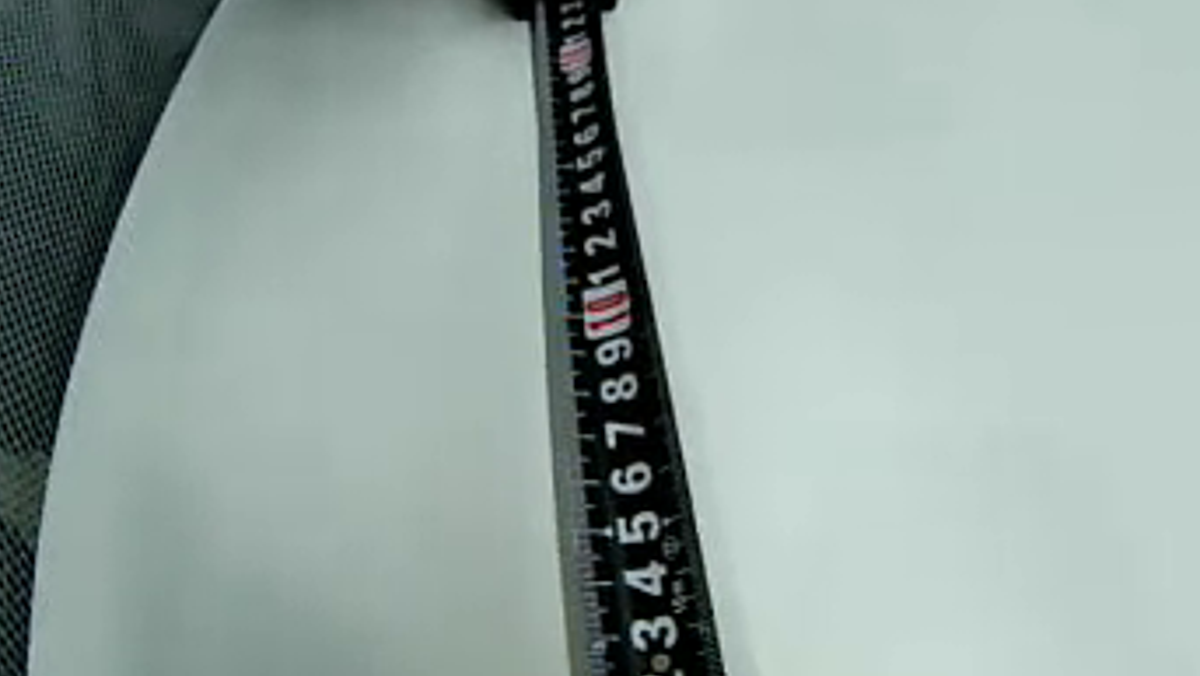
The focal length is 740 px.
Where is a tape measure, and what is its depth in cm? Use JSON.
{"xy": [641, 614], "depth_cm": 12.6}
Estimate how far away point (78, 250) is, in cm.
20.3
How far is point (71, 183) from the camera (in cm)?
20.3
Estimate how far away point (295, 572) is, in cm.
14.0
